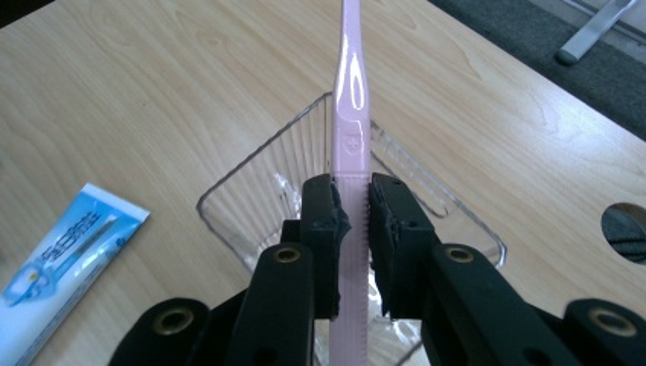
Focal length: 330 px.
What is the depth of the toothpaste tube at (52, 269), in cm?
23.0
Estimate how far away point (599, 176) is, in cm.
27.6
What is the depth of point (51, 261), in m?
0.224
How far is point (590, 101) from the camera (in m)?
1.047
